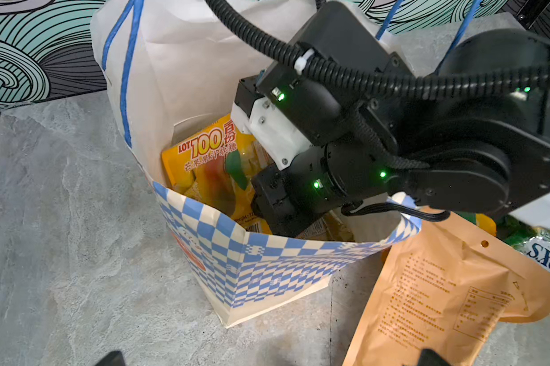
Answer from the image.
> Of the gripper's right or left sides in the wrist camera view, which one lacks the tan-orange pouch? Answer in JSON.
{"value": "left"}
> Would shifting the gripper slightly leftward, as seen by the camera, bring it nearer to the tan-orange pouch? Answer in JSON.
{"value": "no"}
